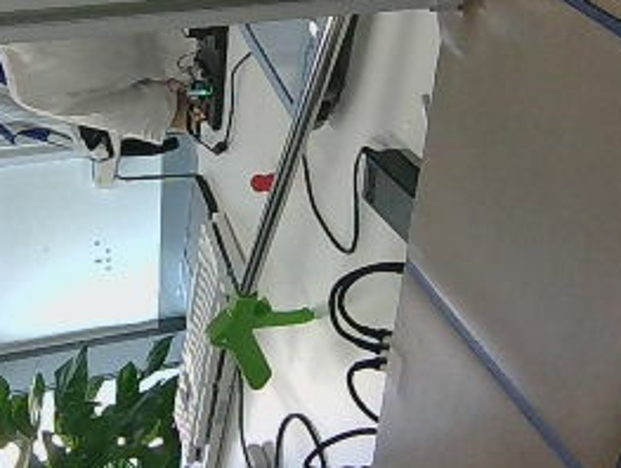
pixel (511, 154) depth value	65.3 cm
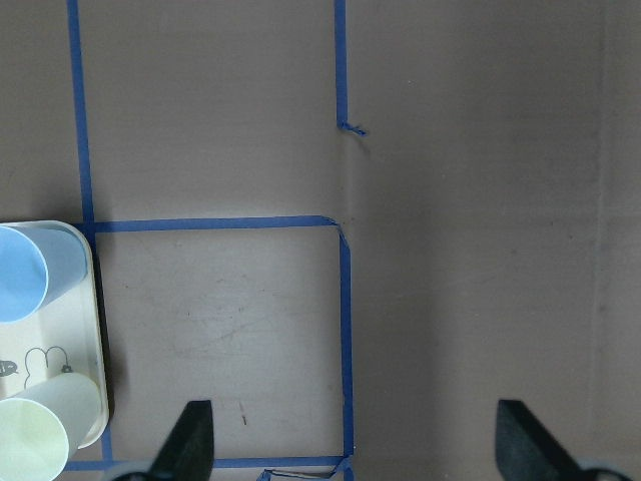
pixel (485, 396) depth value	45.4 cm
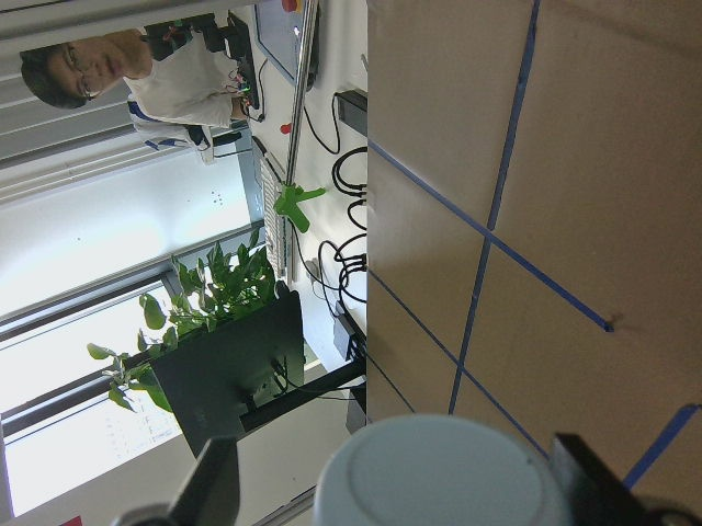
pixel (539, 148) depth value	45.0 cm
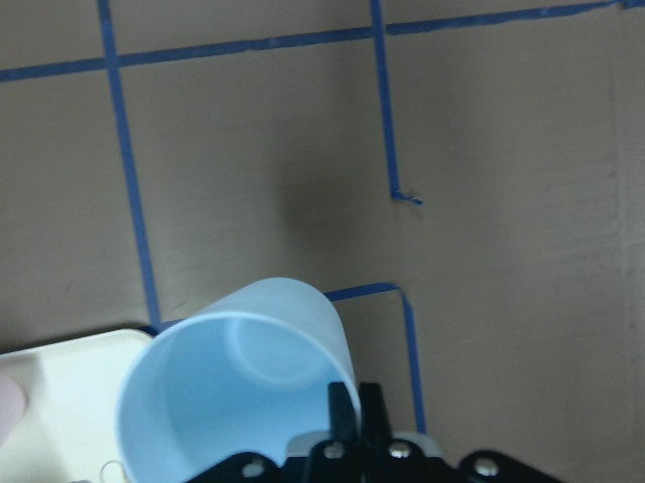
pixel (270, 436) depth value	19.1 cm
